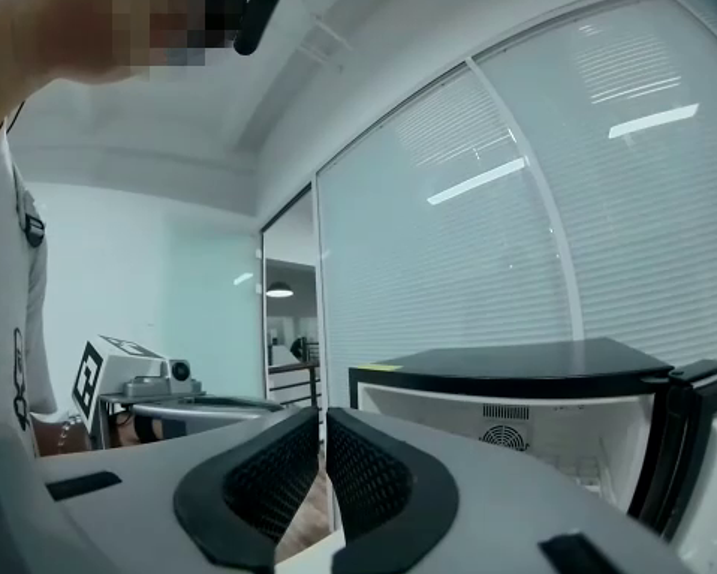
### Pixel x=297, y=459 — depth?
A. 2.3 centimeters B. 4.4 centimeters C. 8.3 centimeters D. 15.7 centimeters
C

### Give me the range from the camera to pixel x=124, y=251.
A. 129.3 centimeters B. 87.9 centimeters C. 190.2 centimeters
A

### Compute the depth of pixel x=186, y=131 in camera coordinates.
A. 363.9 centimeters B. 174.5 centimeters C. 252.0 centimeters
B

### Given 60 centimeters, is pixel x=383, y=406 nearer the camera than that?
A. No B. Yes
B

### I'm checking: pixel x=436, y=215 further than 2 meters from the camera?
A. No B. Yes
A

